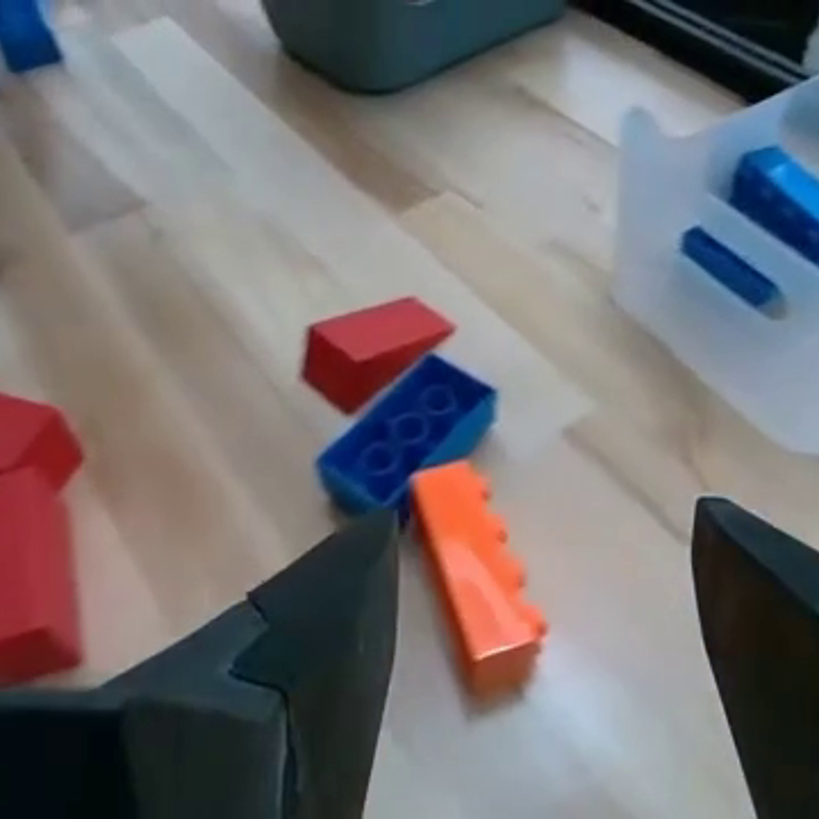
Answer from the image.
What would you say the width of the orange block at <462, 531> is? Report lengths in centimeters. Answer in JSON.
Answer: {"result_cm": 2.4}
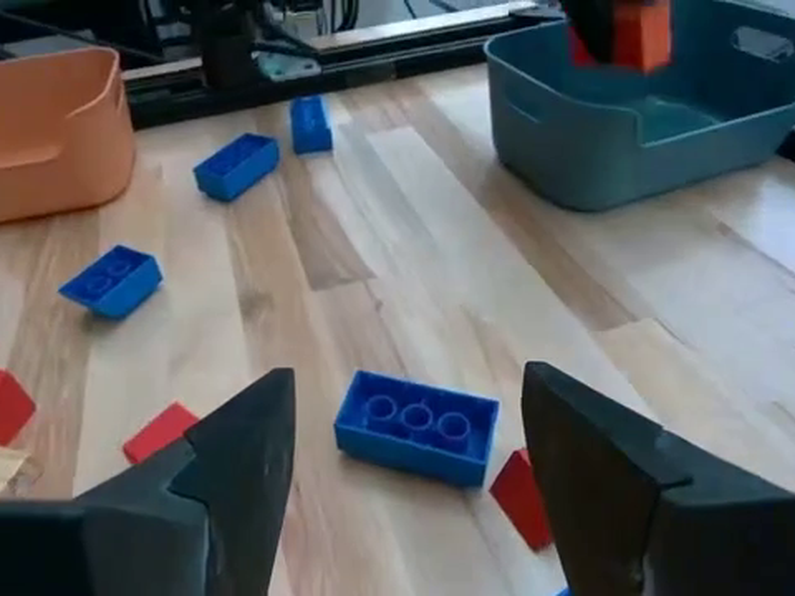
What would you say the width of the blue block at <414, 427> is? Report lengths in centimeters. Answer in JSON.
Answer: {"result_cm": 3.7}
